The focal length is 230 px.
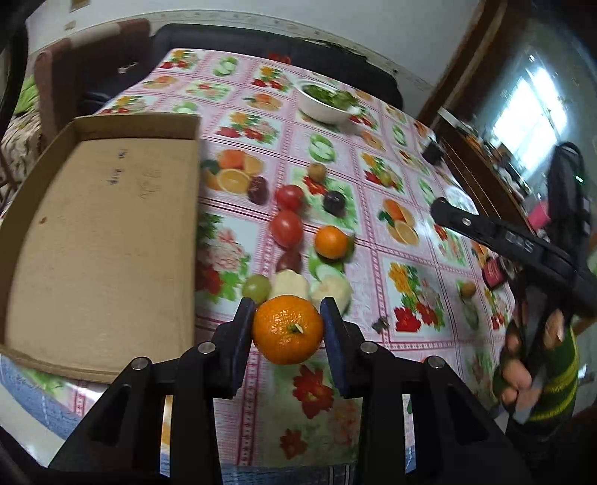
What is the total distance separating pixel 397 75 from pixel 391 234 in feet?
5.742

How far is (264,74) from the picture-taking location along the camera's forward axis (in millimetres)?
444

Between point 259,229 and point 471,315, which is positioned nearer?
point 259,229

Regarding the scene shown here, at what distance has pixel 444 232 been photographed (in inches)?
13.50

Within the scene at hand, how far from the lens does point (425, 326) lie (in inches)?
8.43

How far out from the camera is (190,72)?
39.1 centimetres

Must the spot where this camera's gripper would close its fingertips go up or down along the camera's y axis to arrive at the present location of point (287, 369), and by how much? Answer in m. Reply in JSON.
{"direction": "down", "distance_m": 0.059}

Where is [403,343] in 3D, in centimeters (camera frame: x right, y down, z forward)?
(11.7, 9.9, 19.5)

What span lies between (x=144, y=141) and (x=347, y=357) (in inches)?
12.72

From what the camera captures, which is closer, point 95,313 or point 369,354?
point 369,354

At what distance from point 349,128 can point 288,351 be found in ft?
1.596

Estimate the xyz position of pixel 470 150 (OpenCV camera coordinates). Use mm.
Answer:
(973, -501, 853)

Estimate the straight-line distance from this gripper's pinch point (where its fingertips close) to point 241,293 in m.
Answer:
0.064

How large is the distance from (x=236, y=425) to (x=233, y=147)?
0.314m

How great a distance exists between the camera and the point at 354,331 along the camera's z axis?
0.294ft

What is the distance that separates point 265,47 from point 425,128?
43.50 inches

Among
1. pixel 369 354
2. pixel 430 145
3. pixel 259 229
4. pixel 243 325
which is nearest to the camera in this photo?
pixel 369 354

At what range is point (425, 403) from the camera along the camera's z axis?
0.051 meters

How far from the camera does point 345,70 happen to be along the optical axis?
1160 mm

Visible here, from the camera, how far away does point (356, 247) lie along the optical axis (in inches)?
9.97

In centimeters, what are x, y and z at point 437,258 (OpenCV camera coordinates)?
(22.8, 2.1, 29.6)

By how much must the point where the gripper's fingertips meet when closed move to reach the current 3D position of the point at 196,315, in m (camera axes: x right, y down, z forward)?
(-0.068, 0.019, 0.029)

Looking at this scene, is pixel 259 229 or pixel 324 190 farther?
pixel 324 190

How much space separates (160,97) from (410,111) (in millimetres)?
1827

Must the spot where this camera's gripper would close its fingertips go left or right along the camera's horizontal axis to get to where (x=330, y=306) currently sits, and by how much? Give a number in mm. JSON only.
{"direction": "right", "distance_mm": 21}

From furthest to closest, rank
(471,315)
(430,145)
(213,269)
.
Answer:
(430,145), (471,315), (213,269)

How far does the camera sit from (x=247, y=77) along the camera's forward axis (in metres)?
0.430
